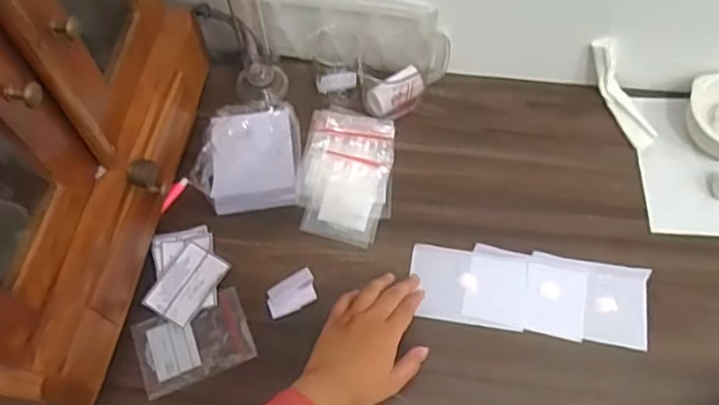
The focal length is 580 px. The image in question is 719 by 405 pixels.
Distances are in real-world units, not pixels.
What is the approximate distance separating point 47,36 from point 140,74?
6.20 inches

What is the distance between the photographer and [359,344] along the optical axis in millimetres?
479

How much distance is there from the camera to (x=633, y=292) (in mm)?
551

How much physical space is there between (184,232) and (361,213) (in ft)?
0.591

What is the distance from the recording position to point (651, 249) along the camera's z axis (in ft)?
1.886

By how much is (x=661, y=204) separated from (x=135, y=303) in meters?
0.529

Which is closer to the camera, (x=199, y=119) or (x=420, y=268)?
(x=420, y=268)

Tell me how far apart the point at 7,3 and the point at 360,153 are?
0.364 metres

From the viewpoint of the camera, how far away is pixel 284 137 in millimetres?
612

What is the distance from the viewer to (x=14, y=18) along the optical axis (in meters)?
0.333

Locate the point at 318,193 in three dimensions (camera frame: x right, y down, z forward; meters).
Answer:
(-0.042, -0.009, 0.600)

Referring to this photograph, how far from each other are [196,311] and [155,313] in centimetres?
4.0

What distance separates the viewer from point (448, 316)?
0.552 meters

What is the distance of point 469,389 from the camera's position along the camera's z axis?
52.1 centimetres

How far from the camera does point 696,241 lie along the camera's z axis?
0.576 m

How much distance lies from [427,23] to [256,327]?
13.81 inches

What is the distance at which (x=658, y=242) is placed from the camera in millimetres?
578

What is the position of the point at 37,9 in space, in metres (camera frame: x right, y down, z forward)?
(-0.203, -0.122, 0.361)

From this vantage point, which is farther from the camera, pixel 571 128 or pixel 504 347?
pixel 571 128

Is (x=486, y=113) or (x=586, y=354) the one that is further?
(x=486, y=113)

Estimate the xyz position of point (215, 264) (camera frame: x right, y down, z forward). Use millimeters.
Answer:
(-139, 60, 561)
